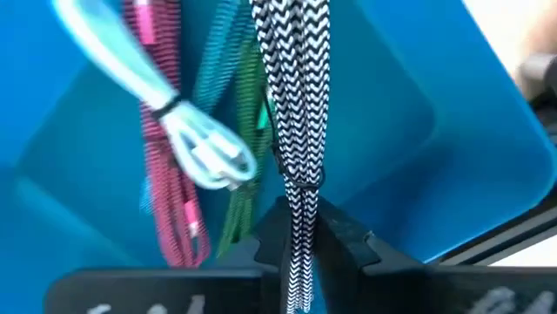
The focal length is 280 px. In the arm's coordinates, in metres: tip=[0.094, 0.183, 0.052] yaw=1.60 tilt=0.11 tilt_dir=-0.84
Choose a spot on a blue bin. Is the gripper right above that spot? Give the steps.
Blue bin: pixel (439, 156)
Where the gripper would land: (304, 206)
Error right in the image ≈ 0.076 m
Error up in the image ≈ -0.002 m
Image right, in the arm's axes = (cos(yaw), sin(yaw)) = (cos(1.60), sin(1.60)) = (-0.029, 1.000)
Image up, in the arm's axes = (-sin(yaw), cos(yaw)) = (-1.000, -0.029)
Move = error right × image right + error up × image up = 0.076 × (-0.029, 1.000) + (-0.002) × (-1.000, -0.029) = (0.000, 0.076) m
Target = tip + move = (0.094, 0.183) + (0.000, 0.076) = (0.094, 0.259) m
Distance to move = √(0.000² + 0.076²) = 0.076 m
Lined up (within 0.02 m)? 0.076 ≥ 0.02, so no
